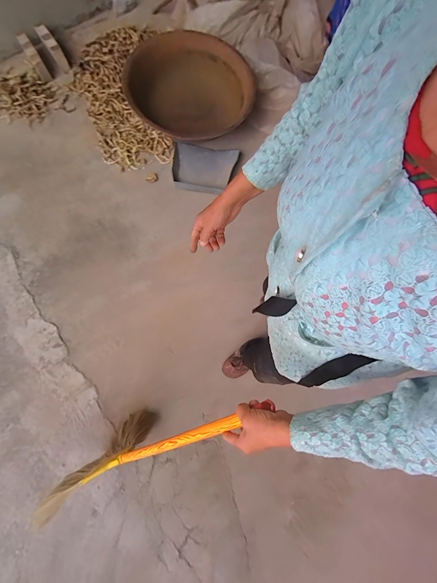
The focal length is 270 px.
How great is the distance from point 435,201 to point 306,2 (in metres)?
1.829

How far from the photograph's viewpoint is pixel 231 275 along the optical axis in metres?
1.253

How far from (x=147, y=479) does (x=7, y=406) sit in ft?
2.146

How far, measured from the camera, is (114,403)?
3.689 ft

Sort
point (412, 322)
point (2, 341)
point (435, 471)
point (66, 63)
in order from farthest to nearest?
point (66, 63), point (2, 341), point (435, 471), point (412, 322)

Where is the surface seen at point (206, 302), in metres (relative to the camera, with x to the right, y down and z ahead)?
(-0.058, 0.052, 1.263)

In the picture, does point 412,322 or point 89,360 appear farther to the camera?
point 89,360

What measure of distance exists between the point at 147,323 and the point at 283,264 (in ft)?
3.175

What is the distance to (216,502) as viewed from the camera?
1067 mm

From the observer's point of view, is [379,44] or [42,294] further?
[42,294]

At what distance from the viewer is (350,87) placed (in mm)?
213

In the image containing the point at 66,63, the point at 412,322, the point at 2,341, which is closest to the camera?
the point at 412,322

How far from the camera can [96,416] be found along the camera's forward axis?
1.119m

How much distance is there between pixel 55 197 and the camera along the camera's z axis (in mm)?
1302

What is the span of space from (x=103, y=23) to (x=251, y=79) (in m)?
0.930

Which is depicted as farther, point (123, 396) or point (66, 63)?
point (66, 63)

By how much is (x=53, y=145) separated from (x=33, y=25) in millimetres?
608

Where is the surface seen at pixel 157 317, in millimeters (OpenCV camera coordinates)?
(-288, 123, 1252)

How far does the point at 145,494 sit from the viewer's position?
1059 millimetres

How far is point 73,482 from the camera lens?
2.587ft

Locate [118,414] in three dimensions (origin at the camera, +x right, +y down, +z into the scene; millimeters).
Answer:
(-416, 510, 1111)

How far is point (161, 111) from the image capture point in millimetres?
1280

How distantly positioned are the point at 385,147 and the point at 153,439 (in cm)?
118.8
